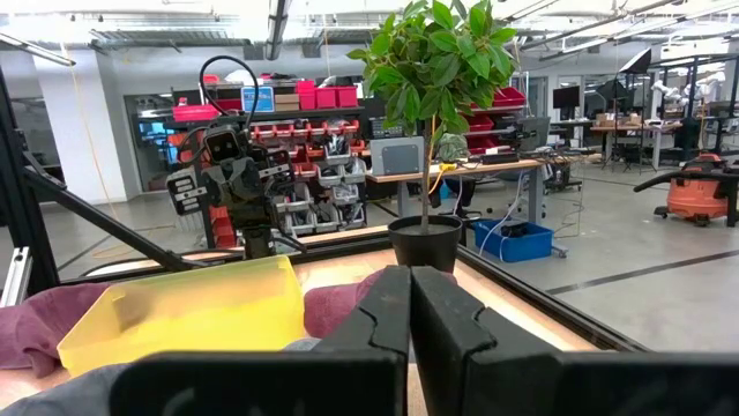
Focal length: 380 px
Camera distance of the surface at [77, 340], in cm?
Roughly 39 centimeters.
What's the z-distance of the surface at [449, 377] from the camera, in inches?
Roughly 3 inches.
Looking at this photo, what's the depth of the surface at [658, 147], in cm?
Roughly 383 centimeters.
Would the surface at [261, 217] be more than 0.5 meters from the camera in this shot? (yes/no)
Yes.
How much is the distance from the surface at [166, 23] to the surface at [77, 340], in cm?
Roughly 412 centimeters.
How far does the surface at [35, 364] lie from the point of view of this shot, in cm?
Roughly 42 centimeters.
